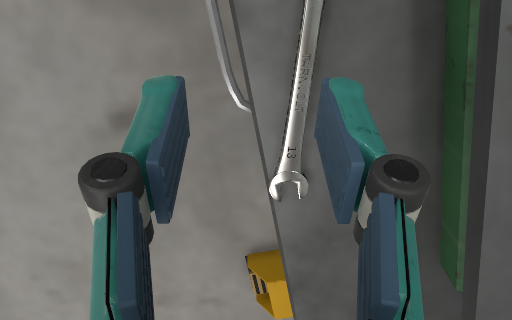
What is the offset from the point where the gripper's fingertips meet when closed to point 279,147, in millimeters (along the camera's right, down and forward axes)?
(18, 1, 170)

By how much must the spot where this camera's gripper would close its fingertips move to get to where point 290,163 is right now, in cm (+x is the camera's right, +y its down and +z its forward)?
(2.6, 1.2, 17.0)

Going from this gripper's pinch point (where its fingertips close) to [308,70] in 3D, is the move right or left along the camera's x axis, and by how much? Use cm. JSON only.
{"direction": "right", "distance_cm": 3.5}

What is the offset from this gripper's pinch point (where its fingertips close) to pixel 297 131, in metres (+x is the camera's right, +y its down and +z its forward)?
(0.030, -0.010, 0.158)

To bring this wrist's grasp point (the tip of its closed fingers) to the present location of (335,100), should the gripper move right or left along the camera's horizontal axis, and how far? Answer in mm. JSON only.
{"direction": "right", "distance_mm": 25}

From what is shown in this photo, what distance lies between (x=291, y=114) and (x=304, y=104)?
0.037 feet

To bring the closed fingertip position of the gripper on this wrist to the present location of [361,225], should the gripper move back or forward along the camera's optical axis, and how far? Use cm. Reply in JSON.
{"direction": "back", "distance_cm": 2.4}

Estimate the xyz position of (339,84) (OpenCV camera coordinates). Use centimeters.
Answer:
(2.7, -2.4, 13.3)

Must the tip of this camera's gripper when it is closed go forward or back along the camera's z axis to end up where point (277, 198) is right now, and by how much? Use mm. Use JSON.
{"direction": "forward", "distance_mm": 183}

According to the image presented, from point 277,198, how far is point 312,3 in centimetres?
14.2

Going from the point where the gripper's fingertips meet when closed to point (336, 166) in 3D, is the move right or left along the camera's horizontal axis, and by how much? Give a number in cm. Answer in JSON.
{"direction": "right", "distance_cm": 2.4}

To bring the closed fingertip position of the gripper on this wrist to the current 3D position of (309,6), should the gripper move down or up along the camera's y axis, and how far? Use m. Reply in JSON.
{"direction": "up", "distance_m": 0.084}

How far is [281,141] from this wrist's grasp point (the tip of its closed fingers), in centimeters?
16.9

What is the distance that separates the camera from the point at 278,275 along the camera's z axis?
4.359 feet

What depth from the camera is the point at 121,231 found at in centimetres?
8.8

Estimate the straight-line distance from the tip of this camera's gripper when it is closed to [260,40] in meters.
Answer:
0.150

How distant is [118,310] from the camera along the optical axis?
3.03 inches

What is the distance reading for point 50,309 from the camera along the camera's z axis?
1.543 metres

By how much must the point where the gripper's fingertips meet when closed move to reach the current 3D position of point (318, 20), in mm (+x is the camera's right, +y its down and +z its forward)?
(40, -77, 123)
